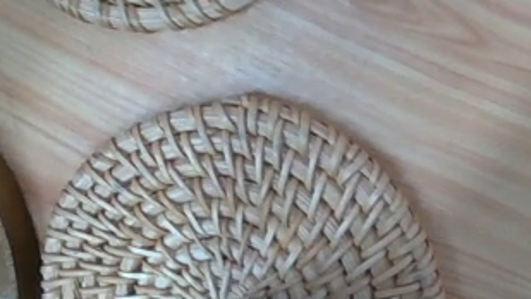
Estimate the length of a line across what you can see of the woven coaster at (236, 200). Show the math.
Real size ≈ 9.4 cm
Edge pixels: (44, 242), (437, 272)
Size in pixels = √((437 − 44)² + (272 − 242)²) = 394 px
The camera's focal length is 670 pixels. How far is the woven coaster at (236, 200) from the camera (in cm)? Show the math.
Distance = focal length × real size ÷ size in pixels = 670 × 9.4 ÷ 394 = 16.0 cm
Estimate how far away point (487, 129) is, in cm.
13.0
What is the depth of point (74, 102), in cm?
15.6
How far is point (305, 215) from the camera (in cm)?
14.1
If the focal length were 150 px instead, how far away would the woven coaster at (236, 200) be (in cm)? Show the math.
Distance = focal length × real size ÷ size in pixels = 150 × 9.4 ÷ 394 = 3.6 cm
